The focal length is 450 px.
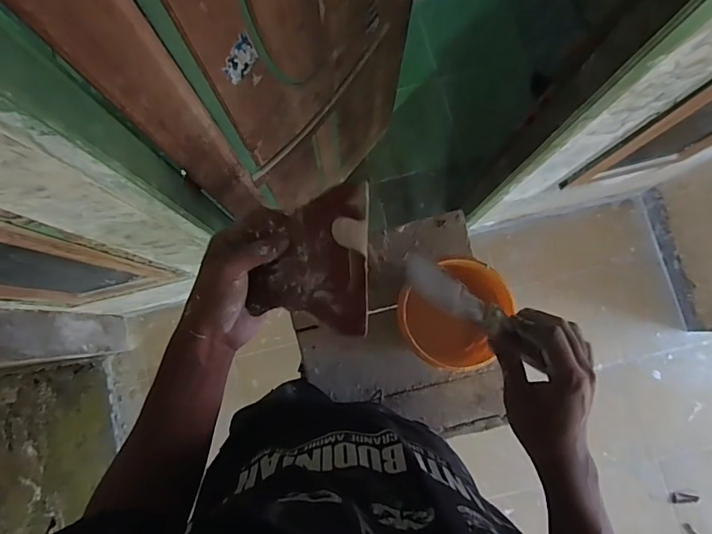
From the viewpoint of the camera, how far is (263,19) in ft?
2.482

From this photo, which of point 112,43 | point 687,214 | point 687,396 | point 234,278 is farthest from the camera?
point 687,396

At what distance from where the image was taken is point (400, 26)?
1292mm

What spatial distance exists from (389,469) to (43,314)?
144.1 centimetres

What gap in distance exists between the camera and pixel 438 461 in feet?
1.303

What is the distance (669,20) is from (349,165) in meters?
1.300

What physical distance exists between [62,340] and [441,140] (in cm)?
160.3

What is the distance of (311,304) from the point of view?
362mm

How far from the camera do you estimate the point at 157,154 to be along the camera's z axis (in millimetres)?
774

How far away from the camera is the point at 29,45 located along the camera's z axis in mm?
463

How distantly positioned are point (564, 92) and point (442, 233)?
1.195ft

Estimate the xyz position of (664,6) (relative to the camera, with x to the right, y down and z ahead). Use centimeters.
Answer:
(40.6, -34.7, 63.0)

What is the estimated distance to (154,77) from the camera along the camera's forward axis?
2.011 ft

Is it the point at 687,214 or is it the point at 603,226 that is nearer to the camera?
the point at 687,214

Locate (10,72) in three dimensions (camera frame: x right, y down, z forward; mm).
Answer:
(-345, -195, 418)

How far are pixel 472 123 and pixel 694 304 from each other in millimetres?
1070

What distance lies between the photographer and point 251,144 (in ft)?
3.368

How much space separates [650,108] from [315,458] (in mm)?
943

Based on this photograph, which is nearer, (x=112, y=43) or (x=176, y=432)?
(x=176, y=432)

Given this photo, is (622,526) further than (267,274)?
Yes

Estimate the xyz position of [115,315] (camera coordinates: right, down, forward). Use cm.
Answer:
(-96.5, 19.5, 171.6)

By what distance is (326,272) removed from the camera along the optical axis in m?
0.362

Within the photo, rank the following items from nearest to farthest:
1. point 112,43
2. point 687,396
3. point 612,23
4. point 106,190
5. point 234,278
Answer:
point 234,278, point 112,43, point 106,190, point 612,23, point 687,396
